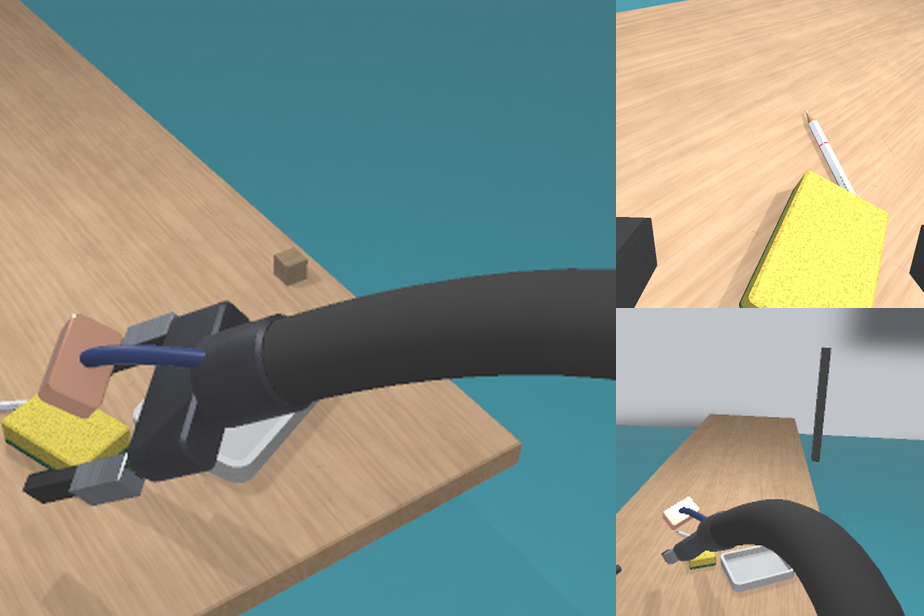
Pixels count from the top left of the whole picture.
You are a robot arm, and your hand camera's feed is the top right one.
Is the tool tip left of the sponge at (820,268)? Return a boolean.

true

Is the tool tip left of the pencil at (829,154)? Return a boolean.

true

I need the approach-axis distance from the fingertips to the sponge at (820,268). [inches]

1.4 in

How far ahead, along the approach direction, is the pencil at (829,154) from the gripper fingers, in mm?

133 mm

